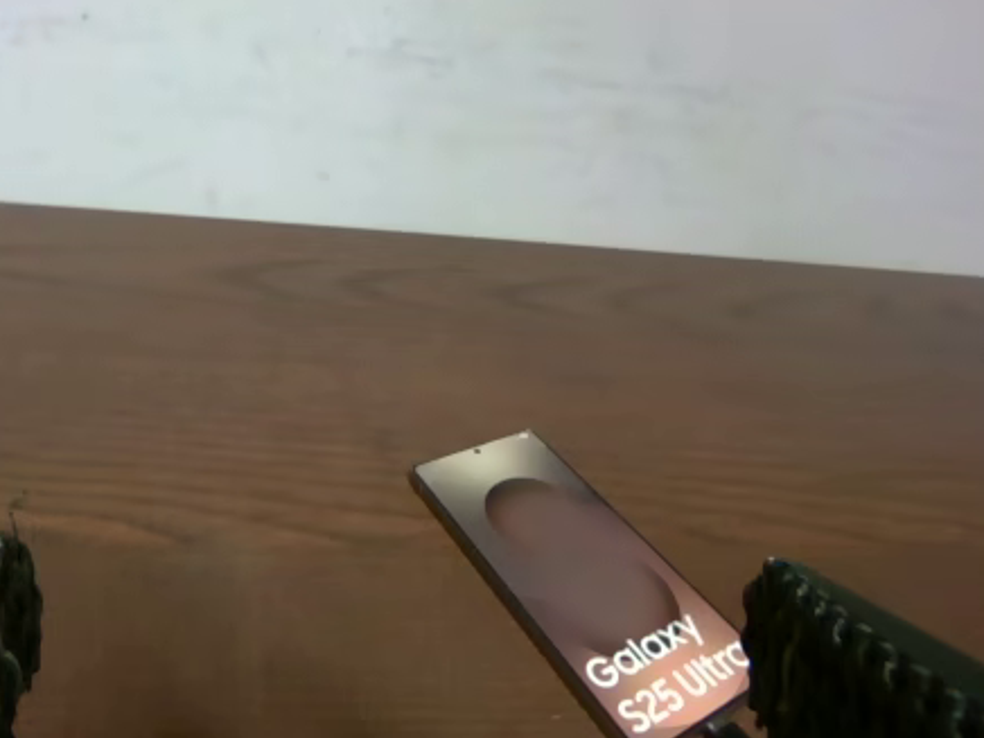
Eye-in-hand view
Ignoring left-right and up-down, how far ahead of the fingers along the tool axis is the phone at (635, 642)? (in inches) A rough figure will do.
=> approximately 5 inches
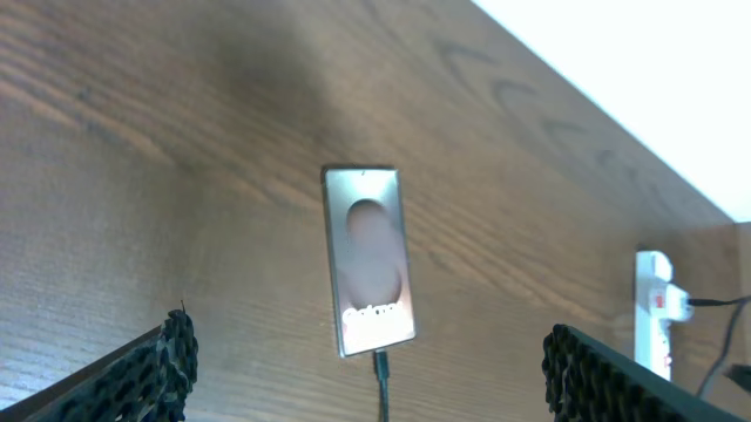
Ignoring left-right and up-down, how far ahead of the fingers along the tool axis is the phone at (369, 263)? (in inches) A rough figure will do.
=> approximately 9 inches
